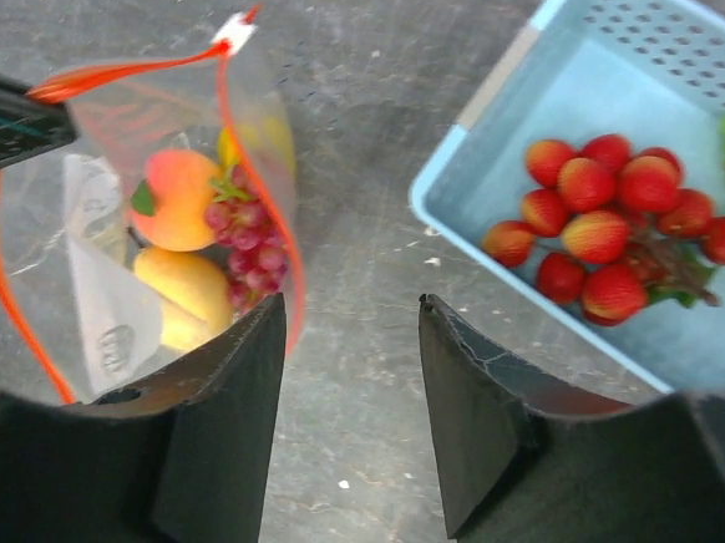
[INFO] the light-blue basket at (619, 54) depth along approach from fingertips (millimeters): 274
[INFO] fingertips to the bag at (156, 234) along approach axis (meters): 0.14
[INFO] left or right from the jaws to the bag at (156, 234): left
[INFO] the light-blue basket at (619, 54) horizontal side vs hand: right
